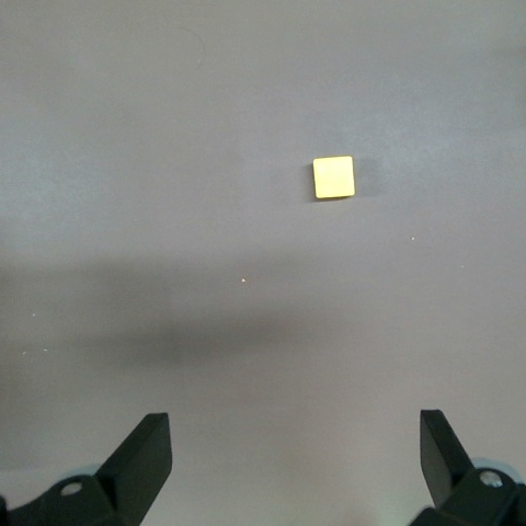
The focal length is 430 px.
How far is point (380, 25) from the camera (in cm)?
55.3
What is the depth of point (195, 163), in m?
0.58
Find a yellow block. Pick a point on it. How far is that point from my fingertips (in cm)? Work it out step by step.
Where the fingertips would meet: at (295, 419), depth ~ 16.4 cm
Yellow block: at (334, 180), depth ~ 54.2 cm
Forward = object depth - fingertip depth = 54.2 - 16.4 = 37.8 cm
Right of the fingertips ~ 2.5 cm
Down from the fingertips ~ -16.8 cm
Distance = sqrt(forward**2 + right**2 + down**2) = sqrt(37.8**2 + 2.5**2 + (-16.8)**2) = 41.4 cm
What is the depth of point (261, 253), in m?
0.60
